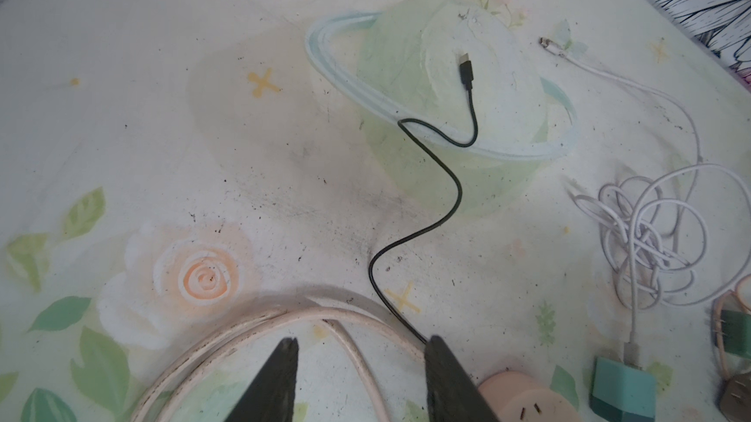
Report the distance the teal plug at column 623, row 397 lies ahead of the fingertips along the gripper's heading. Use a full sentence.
To be level with the teal plug at column 623, row 397, the gripper must still advance 8.1cm.
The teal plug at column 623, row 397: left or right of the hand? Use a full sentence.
The teal plug at column 623, row 397 lies to the gripper's right.
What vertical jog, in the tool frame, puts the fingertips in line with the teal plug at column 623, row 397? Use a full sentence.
The gripper's vertical error to the teal plug at column 623, row 397, expressed in its own frame, is 16.4cm down.
